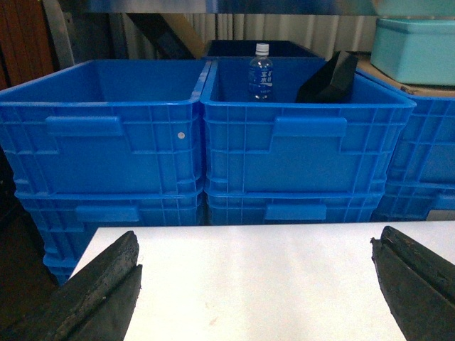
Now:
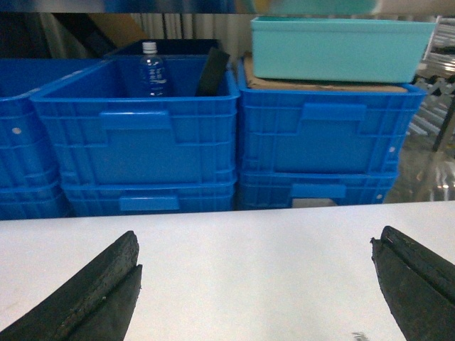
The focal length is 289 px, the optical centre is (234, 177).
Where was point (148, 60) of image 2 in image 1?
[259, 62]
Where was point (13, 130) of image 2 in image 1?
[179, 135]
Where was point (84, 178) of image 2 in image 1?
[233, 185]
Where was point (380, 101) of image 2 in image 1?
out of view
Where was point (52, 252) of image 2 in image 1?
[216, 263]
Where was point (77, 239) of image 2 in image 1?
[234, 250]
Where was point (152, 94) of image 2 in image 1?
[257, 97]
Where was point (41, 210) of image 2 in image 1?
[182, 217]
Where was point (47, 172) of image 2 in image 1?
[197, 179]
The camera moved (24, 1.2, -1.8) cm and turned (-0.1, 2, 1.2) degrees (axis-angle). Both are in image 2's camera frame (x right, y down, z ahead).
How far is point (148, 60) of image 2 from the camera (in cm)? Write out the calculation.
Same point in image 1: (259, 62)
Lens distortion: small
With the camera's turn undone = (259, 62) rotated by (0.1, -2, -1.2) degrees = (246, 61)
Shift in x = 246 − 148 = 98 px
Pixels from centre = 246 − 234 = 12 px
Depth = (focal length × move right − pixels from centre × move ahead) ÷ shift = (289 × 24 − 12 × (-1.8)) ÷ 98 = (6936 − (-21.6)) ÷ 98 = 6957.6 ÷ 98 = 71.0 cm
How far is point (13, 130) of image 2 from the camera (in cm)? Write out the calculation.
Same point in image 1: (179, 135)
Lens distortion: small
With the camera's turn undone = (179, 135) rotated by (0.1, -2, -1.2) degrees = (168, 135)
Shift in x = 168 − 13 = 155 px
Pixels from centre = 168 − 234 = -66 px
Depth = (focal length × move right − pixels from centre × move ahead) ÷ shift = (289 × 24 − (-66) × (-1.8)) ÷ 155 = (6936 − 118.8) ÷ 155 = 6817.2 ÷ 155 = 44.0 cm
